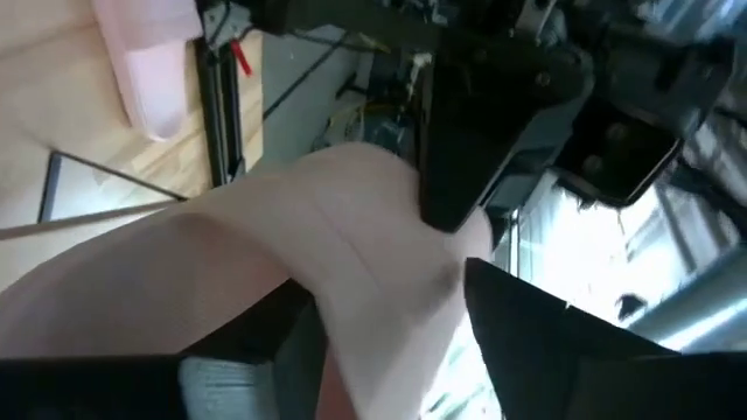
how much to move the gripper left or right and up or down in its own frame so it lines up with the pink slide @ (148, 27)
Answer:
It's 22 cm left and 9 cm up in the gripper's frame.
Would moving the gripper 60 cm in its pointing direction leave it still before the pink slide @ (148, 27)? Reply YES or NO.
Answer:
NO
